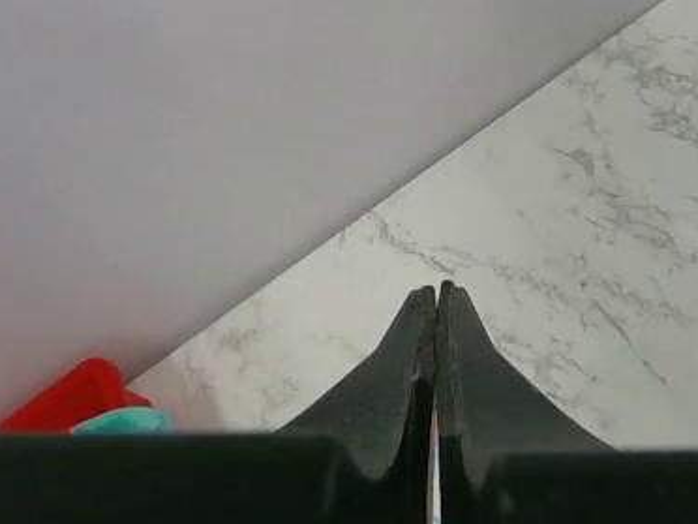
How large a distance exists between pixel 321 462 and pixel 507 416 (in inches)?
2.01

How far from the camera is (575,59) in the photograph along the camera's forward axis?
64.1cm

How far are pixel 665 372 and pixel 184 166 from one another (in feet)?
1.23

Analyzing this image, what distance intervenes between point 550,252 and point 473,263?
2.53 inches

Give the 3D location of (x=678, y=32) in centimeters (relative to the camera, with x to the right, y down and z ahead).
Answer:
(29.1, -20.3, 61.0)

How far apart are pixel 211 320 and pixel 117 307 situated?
0.303ft

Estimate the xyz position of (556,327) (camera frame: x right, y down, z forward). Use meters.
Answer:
(0.160, 0.051, 0.557)

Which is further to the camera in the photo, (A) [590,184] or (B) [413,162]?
(B) [413,162]

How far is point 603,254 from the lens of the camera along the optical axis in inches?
22.20

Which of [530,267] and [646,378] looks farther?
[530,267]

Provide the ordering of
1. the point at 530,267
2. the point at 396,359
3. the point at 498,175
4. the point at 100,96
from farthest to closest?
the point at 498,175, the point at 530,267, the point at 100,96, the point at 396,359

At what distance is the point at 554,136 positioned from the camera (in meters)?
0.62

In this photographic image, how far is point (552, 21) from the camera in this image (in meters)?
0.59

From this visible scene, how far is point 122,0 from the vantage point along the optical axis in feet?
1.39

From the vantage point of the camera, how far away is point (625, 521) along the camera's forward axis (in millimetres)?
31

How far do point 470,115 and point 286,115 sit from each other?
178mm

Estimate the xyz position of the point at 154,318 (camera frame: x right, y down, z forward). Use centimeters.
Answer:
(-16.2, 4.7, 65.3)

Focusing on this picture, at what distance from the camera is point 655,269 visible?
0.54 m

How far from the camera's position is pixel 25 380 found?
64.1 cm

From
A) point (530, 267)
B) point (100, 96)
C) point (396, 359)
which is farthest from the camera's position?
point (530, 267)

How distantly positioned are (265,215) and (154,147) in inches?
4.94

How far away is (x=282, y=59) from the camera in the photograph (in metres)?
0.50

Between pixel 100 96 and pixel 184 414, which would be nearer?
pixel 100 96
